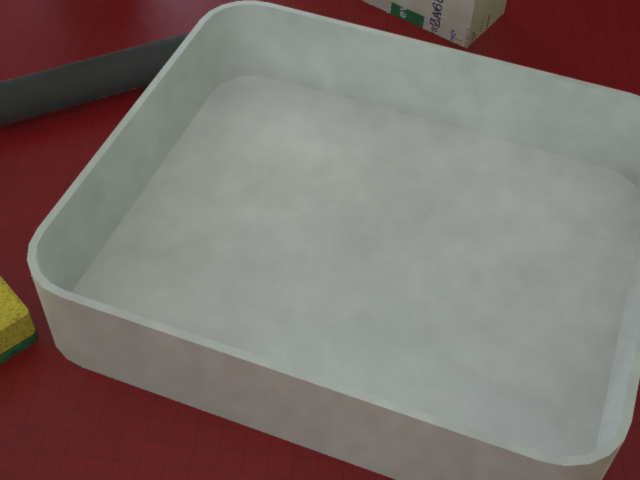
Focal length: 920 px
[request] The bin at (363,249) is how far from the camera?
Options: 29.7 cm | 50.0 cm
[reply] 50.0 cm
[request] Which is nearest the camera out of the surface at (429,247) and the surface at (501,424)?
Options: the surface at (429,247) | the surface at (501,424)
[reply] the surface at (501,424)
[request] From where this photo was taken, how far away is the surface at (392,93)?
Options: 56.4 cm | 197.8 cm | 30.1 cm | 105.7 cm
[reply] 56.4 cm
